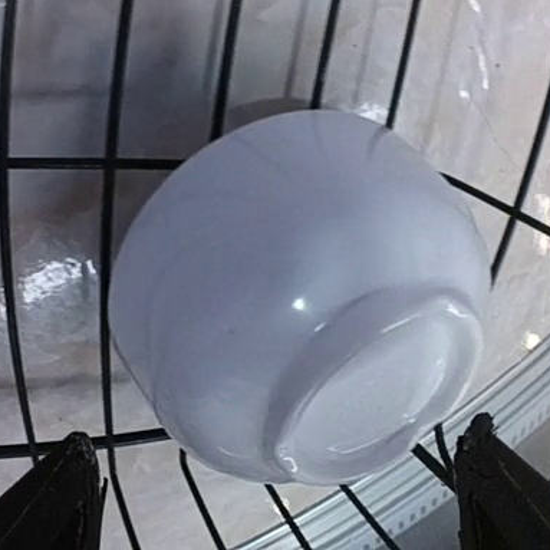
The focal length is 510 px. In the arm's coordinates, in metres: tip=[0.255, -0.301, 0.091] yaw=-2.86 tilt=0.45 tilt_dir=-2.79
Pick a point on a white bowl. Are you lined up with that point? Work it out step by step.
White bowl: pixel (302, 273)
Where the gripper would land: (268, 445)
Gap right in the picture ≈ 0.012 m
Gap up in the picture ≈ 0.035 m
Picture right, in the arm's axes = (cos(yaw), sin(yaw)) = (cos(-2.86), sin(-2.86)) = (-0.961, -0.278)
Picture up, in the arm's axes = (-sin(yaw), cos(yaw)) = (0.278, -0.961)
Move = gap right * picture right + gap up * picture up = 0.012 * (-0.961, -0.278) + 0.035 * (0.278, -0.961) = (-0.002, -0.037) m
Goal = tip + move = (0.255, -0.301) + (-0.002, -0.037) = (0.253, -0.338) m
Length of the move = sqrt((-0.002)^2 + (-0.037)^2) = 0.037 m
Lined up (within 0.02 m)? 0.037 >= 0.02, so no
